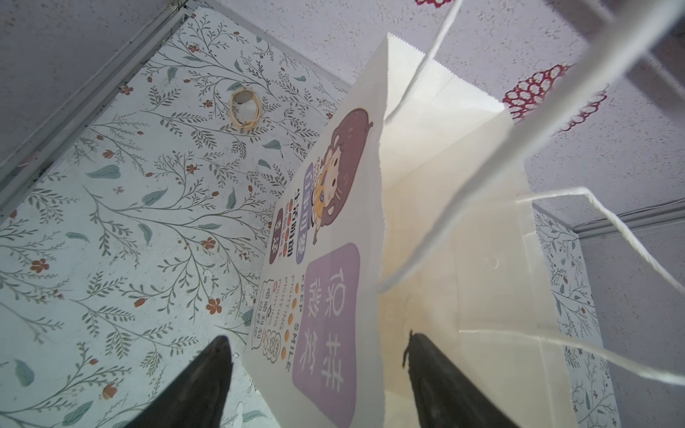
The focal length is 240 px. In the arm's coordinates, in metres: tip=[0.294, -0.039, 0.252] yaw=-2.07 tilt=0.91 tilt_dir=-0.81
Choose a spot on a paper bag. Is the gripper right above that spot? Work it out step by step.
Paper bag: pixel (329, 332)
Going straight down, the gripper lands at: (251, 327)
Gap right in the image: about 0.012 m
Gap up in the image: about 0.005 m (as if seen from straight overhead; perspective puts the point's pixel below the landing spot)
Image right, in the arm's axes = (cos(yaw), sin(yaw)) = (cos(-2.07), sin(-2.07)) = (-0.479, -0.878)
Image up, in the arm's axes = (-sin(yaw), cos(yaw)) = (0.878, -0.479)
Move = gap right * image right + gap up * image up = 0.012 * (-0.479, -0.878) + 0.005 * (0.878, -0.479) = (-0.001, -0.013) m
Target = tip + move = (0.294, -0.039) + (-0.001, -0.013) = (0.293, -0.052) m
Distance to move = sqrt((-0.001)^2 + (-0.013)^2) = 0.013 m
Lined up (within 0.02 m)? 0.013 < 0.02, so yes
